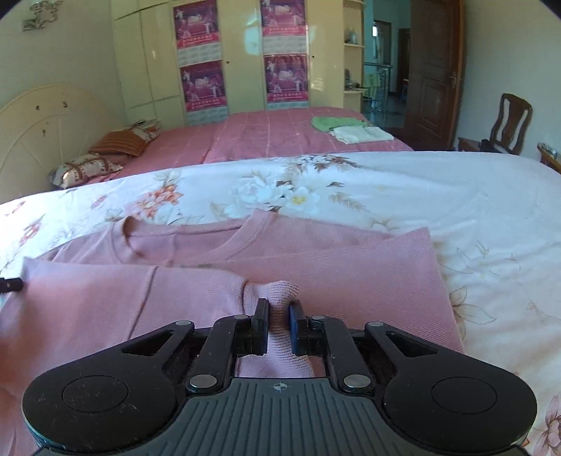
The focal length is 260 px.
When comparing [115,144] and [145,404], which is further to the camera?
[115,144]

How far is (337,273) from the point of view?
8.61 inches

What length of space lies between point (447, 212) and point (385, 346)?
28.2 centimetres

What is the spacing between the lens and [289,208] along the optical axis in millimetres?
307

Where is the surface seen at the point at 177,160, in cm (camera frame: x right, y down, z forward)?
(-54.1, -42.8, 124.5)

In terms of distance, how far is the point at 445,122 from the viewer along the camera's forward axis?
2189mm

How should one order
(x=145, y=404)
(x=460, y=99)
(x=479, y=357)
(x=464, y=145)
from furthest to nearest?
1. (x=460, y=99)
2. (x=464, y=145)
3. (x=479, y=357)
4. (x=145, y=404)

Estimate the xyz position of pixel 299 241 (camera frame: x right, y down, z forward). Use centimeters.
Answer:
(1.8, 0.0, 25.3)

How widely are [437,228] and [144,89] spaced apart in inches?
101.70

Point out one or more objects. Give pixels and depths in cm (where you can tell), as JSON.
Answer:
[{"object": "pink cover", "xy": [272, 137], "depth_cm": 122.4}, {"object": "sweater", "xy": [350, 273], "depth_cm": 21.7}, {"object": "dark door", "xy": [435, 69], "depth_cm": 205.6}, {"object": "wooden chair", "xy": [508, 122]}]

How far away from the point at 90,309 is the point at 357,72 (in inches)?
118.40

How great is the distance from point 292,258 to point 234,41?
7.679ft

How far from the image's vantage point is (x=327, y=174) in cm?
35.8

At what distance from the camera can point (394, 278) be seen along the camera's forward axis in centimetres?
20.8

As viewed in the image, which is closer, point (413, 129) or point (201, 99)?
point (201, 99)

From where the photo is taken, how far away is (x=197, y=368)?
0.061 meters

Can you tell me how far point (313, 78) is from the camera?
80.45 inches

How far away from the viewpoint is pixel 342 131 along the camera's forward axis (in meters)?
1.227
